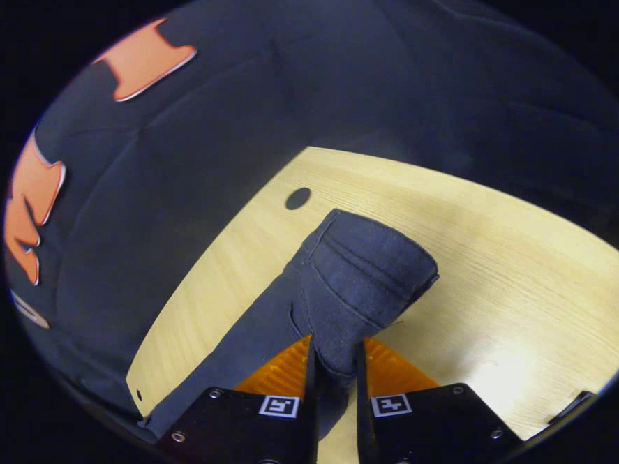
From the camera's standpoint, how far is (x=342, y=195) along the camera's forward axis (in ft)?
1.181

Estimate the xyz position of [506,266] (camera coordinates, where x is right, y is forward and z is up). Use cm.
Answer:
(20.4, 16.5, -3.9)

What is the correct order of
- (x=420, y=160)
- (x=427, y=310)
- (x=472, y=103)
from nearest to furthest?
(x=427, y=310)
(x=472, y=103)
(x=420, y=160)

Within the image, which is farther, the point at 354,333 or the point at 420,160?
the point at 420,160

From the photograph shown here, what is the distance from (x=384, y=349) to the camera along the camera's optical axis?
0.105 metres

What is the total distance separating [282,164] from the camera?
1.624ft

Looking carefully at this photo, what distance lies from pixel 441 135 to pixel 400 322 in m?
0.583

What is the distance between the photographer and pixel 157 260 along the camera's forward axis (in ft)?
1.365

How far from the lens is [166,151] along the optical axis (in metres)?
0.324

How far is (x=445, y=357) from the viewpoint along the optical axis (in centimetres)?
14.7

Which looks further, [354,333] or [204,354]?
[204,354]

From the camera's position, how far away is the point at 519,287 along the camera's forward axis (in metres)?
0.143

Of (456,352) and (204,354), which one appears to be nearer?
(456,352)

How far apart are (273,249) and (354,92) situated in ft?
1.489

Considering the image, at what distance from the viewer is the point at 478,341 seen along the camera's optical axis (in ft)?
0.456

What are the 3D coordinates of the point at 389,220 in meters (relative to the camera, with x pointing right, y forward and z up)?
(0.105, 0.282, 0.019)

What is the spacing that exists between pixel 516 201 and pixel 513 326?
182 mm

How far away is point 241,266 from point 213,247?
0.459 ft

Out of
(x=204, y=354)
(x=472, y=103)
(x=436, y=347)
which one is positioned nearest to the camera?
(x=436, y=347)

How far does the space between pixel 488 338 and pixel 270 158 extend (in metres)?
0.511

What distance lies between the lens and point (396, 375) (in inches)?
3.07

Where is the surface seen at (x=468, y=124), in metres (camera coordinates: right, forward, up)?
(0.410, 0.420, 0.337)

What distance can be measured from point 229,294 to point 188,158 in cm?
29.2
